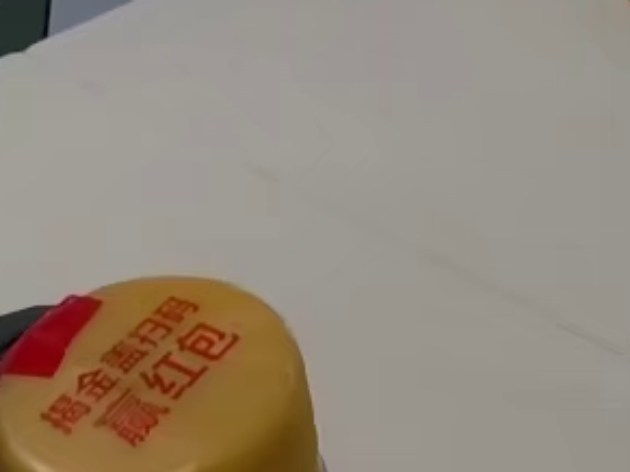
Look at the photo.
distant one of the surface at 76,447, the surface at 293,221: surface at 293,221
